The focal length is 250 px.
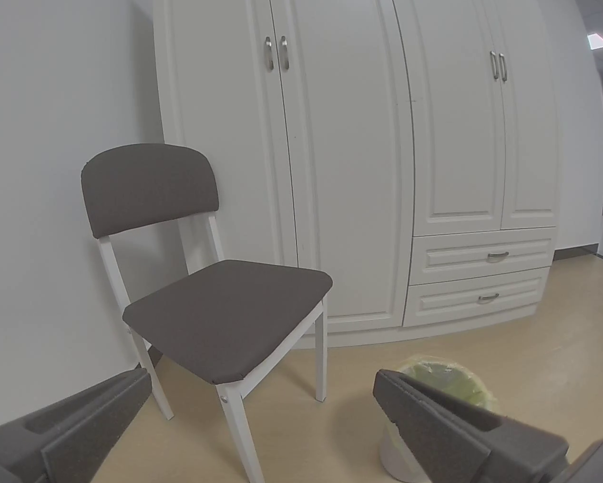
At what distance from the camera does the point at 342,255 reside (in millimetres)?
833

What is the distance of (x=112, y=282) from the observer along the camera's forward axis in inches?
17.98

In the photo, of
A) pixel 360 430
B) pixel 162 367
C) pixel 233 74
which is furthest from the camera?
pixel 162 367

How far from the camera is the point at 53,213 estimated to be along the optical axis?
0.441m

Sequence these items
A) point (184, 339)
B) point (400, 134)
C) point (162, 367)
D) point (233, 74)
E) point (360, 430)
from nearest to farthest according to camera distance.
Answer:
point (184, 339), point (360, 430), point (233, 74), point (400, 134), point (162, 367)

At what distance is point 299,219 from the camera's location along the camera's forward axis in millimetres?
791

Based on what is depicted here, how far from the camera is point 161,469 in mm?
427

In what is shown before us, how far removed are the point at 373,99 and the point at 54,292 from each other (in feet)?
3.446

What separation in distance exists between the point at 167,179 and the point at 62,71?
0.494 meters

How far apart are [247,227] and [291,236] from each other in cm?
14.5

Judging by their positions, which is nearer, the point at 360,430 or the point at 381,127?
the point at 360,430

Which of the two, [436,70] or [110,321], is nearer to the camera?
[110,321]

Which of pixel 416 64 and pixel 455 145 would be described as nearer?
pixel 416 64

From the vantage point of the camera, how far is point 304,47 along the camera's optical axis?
25.37 inches

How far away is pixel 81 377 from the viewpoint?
18.01 inches

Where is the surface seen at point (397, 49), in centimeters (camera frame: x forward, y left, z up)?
(65.6, -32.2, 60.1)

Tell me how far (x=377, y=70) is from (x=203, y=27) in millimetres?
560

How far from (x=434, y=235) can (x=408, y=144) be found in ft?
1.046

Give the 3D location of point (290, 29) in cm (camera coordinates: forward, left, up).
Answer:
(62.5, 1.0, 64.8)

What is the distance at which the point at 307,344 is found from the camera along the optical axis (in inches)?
37.07

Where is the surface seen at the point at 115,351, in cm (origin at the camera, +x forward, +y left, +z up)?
(61.5, 59.3, -35.8)

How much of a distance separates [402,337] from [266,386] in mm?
575

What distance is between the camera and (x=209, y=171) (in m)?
0.699
